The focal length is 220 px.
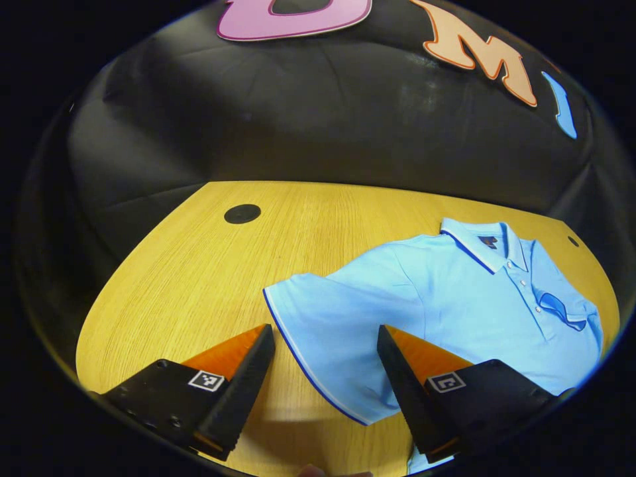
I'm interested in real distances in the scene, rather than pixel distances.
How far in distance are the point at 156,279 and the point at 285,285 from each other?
141mm

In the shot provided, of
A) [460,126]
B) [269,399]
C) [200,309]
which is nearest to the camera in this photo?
[269,399]

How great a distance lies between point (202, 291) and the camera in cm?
16.7

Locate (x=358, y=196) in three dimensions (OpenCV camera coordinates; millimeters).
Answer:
(69, -83, 354)

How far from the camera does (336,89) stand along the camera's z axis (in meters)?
0.251

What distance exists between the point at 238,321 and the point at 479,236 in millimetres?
341

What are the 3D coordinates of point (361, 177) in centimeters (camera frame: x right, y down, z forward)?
(7.9, -12.8, 37.2)

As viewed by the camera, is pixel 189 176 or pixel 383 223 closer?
pixel 383 223

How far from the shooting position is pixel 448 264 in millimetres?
206

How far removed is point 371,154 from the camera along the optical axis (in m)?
0.334

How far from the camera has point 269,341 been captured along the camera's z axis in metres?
0.128

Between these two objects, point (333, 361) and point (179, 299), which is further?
point (179, 299)

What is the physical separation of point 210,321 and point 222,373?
78 mm

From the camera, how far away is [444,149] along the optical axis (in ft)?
1.004

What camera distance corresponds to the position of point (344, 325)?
0.145 metres

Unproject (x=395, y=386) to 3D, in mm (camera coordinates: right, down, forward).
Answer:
(41, 91, 82)

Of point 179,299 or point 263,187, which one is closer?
point 179,299

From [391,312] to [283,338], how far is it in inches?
3.47

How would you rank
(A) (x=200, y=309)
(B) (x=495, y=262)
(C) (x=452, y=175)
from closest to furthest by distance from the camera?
1. (A) (x=200, y=309)
2. (B) (x=495, y=262)
3. (C) (x=452, y=175)

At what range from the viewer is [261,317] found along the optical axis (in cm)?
15.1

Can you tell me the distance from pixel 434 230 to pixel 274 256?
0.227 metres

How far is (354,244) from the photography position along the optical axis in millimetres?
241

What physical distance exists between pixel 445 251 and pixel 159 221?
0.546 m
